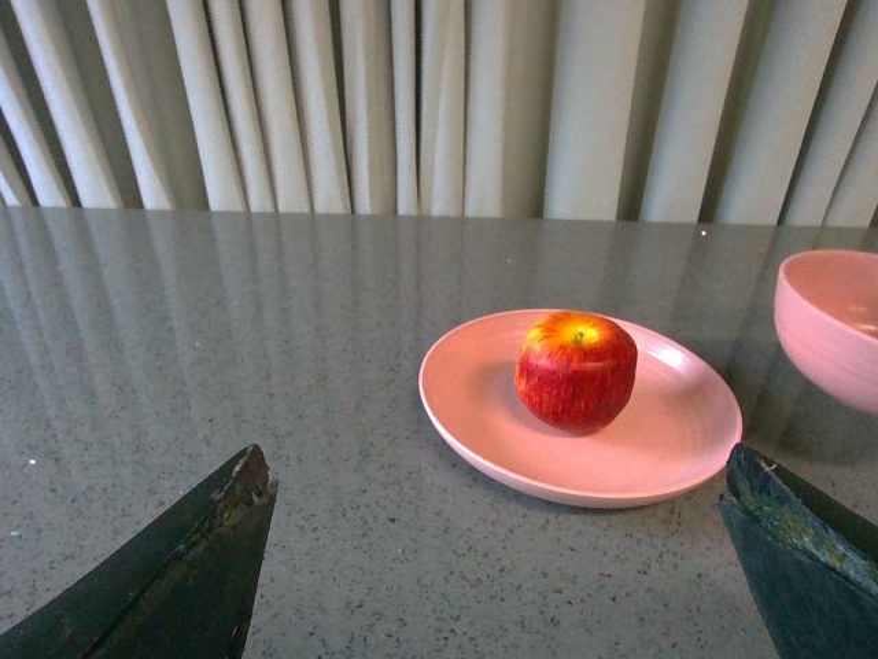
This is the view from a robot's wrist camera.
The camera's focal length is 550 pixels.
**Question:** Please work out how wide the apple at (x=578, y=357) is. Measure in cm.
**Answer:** About 6.7 cm

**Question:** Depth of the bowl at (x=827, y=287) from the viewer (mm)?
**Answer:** About 369 mm

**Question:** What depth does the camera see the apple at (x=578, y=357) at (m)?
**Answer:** About 0.302 m

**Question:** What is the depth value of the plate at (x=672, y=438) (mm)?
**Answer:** About 328 mm

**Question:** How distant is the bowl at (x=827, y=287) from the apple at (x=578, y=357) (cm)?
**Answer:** About 20.4 cm

